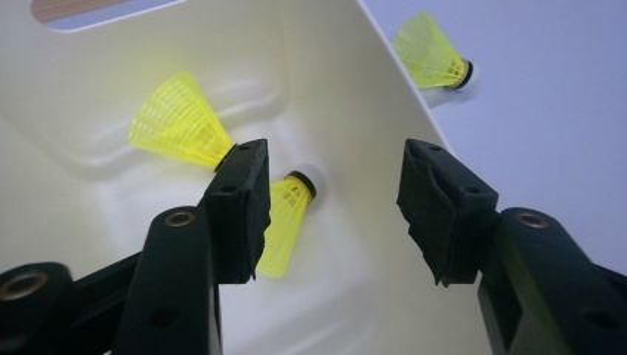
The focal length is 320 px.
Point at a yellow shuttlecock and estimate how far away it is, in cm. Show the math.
Position in the image: (293, 191)
Edges: (261, 272), (300, 173)
Apparent size = √((300 - 261)² + (272 - 173)²) = 106 px
Real size ≈ 7.5 cm
Depth = focal length × real size / apparent size = 320 × 7.5 / 106 = 22.6 cm
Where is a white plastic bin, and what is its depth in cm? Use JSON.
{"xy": [290, 62], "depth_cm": 23.8}
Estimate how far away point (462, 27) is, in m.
0.32
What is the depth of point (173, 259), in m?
0.06
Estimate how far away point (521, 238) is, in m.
0.07
